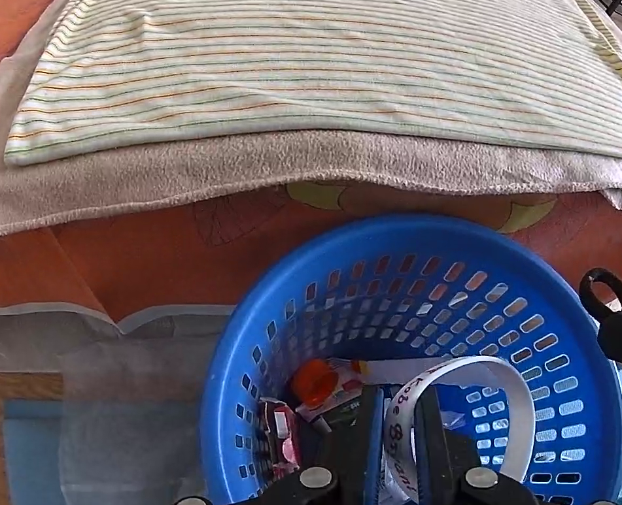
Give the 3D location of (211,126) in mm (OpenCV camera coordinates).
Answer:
(-48, -59, 180)

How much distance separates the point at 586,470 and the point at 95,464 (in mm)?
480

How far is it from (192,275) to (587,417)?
0.291 m

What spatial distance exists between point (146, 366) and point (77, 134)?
1.075ft

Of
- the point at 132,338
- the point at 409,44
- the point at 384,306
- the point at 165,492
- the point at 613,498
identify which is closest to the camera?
the point at 613,498

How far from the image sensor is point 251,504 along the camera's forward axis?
7.1 cm

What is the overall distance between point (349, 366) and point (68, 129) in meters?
0.335

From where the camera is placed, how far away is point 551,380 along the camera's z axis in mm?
249

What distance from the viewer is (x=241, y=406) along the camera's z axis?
0.728ft

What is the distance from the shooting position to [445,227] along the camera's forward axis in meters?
0.233

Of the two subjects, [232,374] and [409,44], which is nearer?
[232,374]

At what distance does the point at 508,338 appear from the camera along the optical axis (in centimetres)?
28.3

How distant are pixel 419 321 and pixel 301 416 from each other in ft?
0.507

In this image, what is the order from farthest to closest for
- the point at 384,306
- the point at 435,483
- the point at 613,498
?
the point at 384,306 > the point at 613,498 > the point at 435,483

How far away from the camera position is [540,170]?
0.660 feet

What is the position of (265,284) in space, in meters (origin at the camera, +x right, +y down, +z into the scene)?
(-0.024, 0.016, 0.209)

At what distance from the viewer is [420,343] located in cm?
37.9

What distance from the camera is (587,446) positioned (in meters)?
0.198

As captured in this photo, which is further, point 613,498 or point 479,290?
point 479,290

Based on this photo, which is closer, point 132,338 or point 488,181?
point 488,181

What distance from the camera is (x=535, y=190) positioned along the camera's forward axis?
19.9 cm

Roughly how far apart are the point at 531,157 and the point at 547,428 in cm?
20.4

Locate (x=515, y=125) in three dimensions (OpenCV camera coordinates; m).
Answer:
(0.117, -0.080, 0.210)
